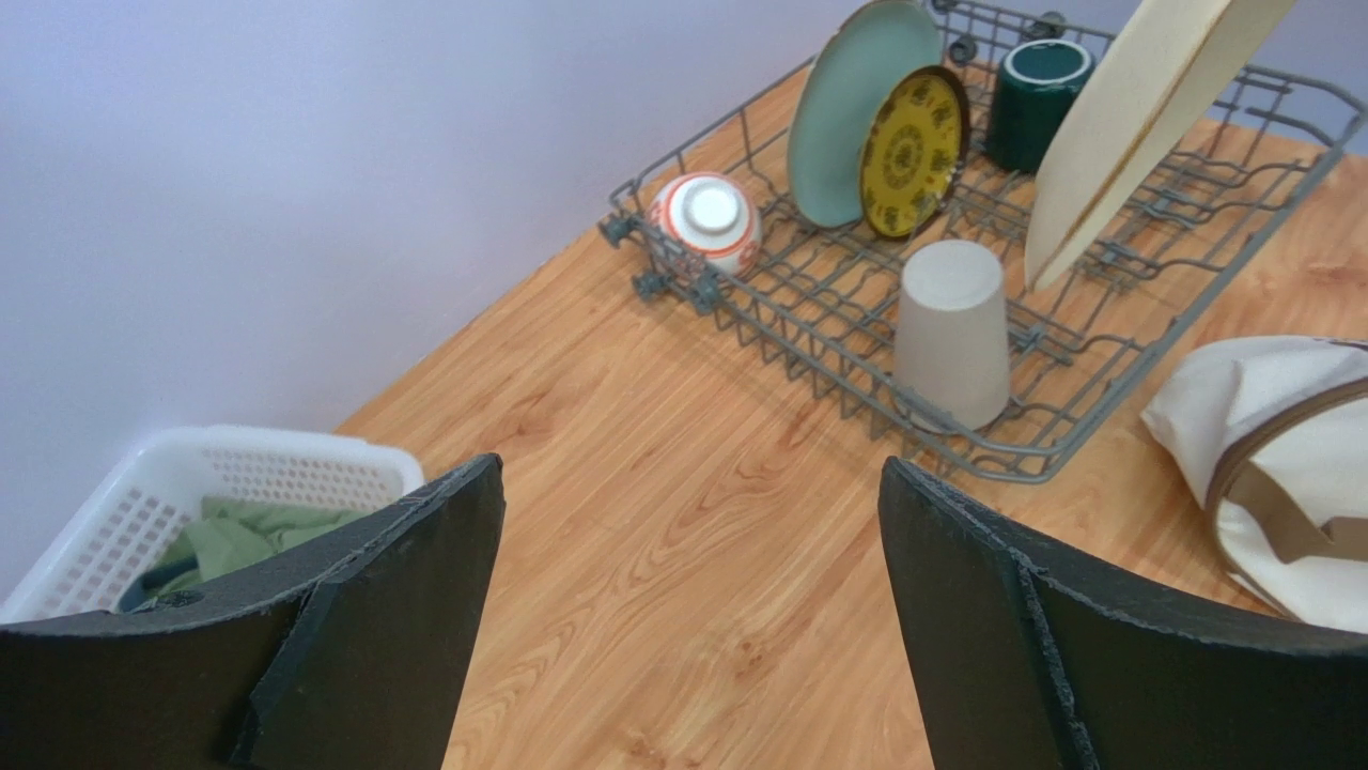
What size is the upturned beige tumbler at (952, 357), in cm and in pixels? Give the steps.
Real size ≈ 13.0 cm
Edge pixels: (952, 240), (952, 421)
Size in the image = 421 - 240 = 181 px
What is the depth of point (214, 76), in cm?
45.4
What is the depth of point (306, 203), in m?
0.534
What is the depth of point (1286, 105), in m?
0.642
